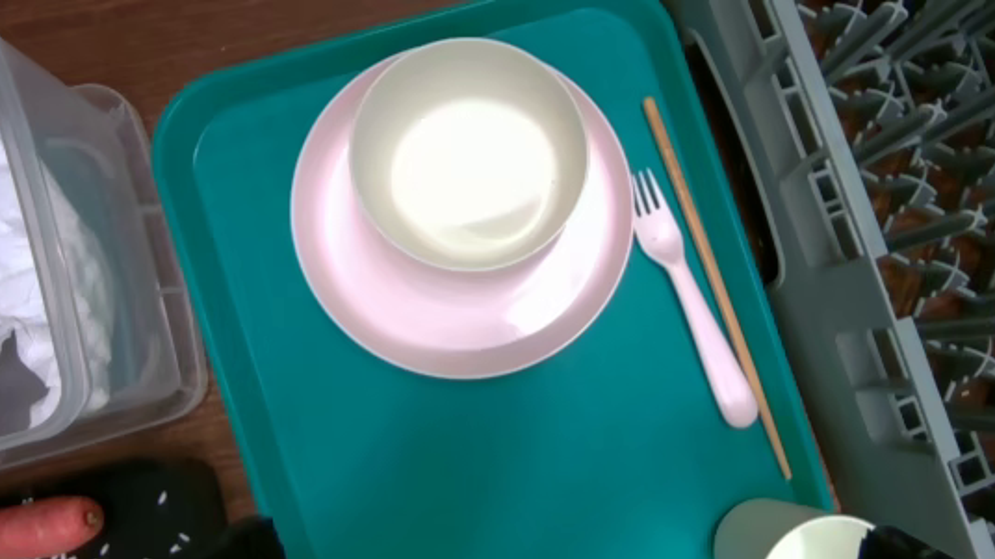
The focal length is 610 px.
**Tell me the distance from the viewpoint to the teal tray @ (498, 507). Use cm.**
34.3

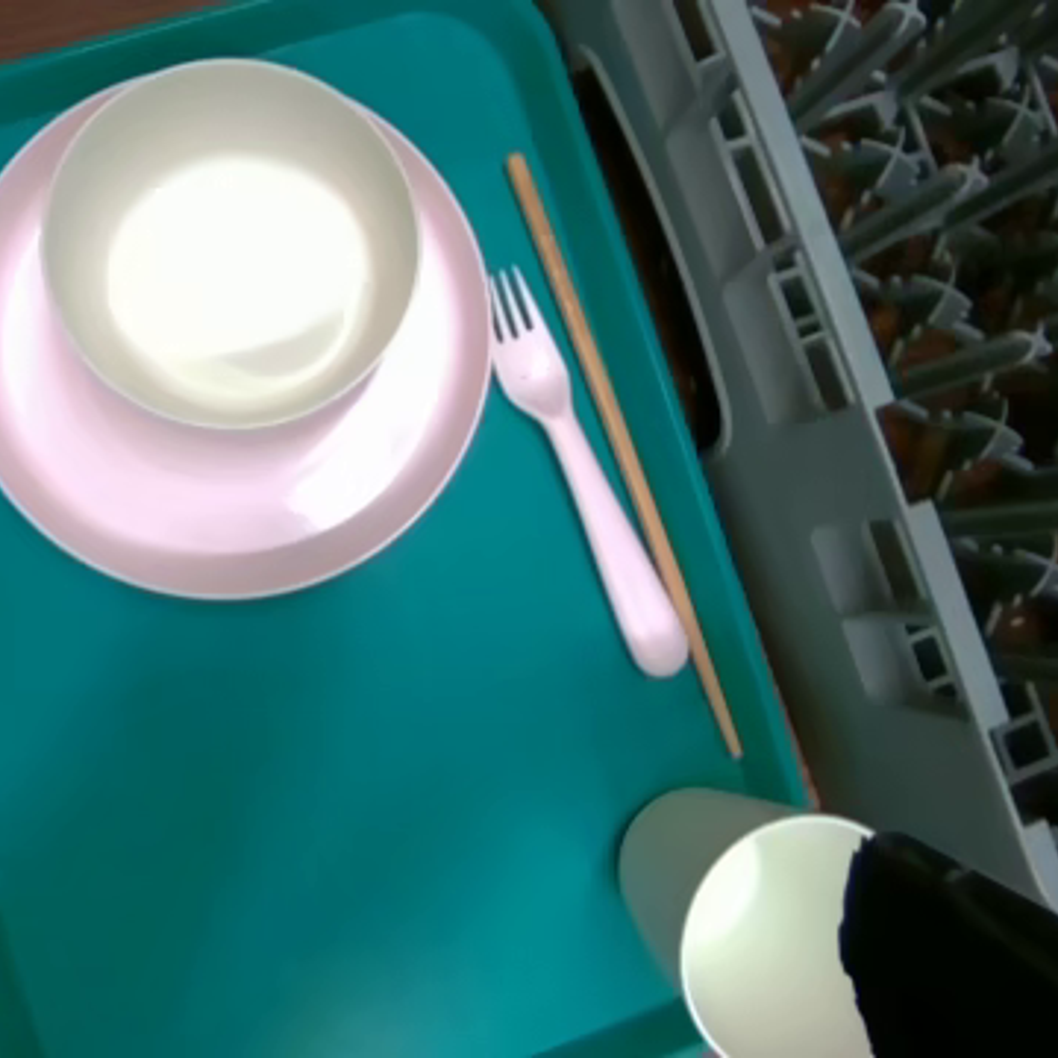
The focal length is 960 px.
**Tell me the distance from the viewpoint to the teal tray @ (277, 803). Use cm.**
34.3

